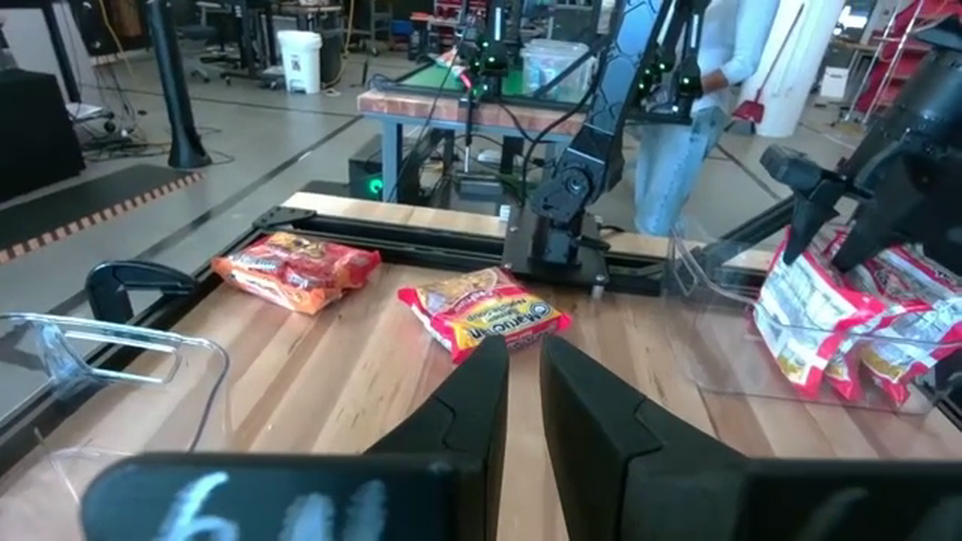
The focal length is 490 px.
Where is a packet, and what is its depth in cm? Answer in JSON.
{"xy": [295, 269], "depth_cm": 49.9}
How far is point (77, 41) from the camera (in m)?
3.733
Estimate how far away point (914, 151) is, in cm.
38.2
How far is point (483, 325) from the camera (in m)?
0.457
